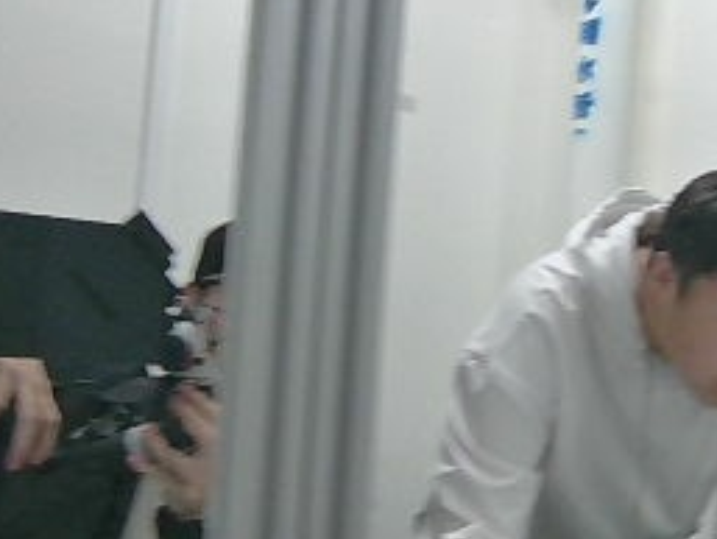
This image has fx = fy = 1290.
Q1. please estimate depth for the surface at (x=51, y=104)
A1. 2.23 metres

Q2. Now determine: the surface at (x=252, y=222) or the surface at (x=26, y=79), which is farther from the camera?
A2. the surface at (x=26, y=79)

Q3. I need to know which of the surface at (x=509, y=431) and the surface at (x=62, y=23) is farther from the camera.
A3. the surface at (x=62, y=23)

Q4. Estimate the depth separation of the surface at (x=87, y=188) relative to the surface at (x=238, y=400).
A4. 1.72 metres

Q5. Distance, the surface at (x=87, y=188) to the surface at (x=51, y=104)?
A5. 0.15 metres

